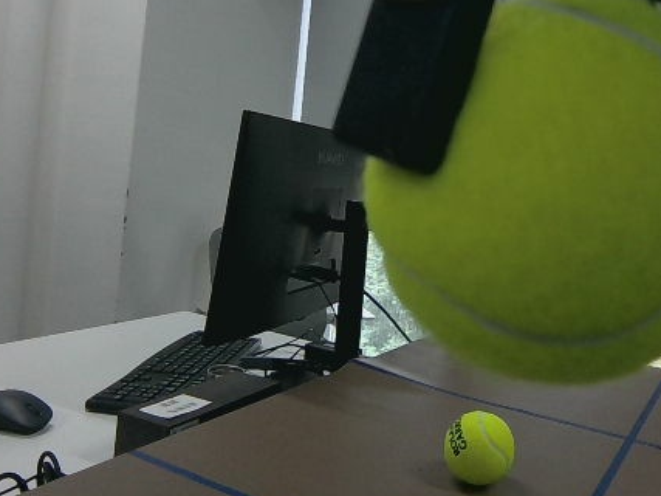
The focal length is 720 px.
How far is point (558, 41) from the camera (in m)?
0.11
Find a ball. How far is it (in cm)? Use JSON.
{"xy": [576, 236], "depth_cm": 10.8}
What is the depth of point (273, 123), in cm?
98.7
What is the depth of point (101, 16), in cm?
219.9
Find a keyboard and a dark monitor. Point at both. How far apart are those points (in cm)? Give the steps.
Keyboard: at (178, 368), depth ≈ 120.5 cm
Dark monitor: at (291, 256), depth ≈ 110.7 cm
Gap in the image plane ≈ 28.5 cm
Depth gap = 120.5 - 110.7 = 9.8 cm
Total distance = √(gap in the image plane² + depth gap²) = √(28.5² + 9.8²) = 30.1 cm
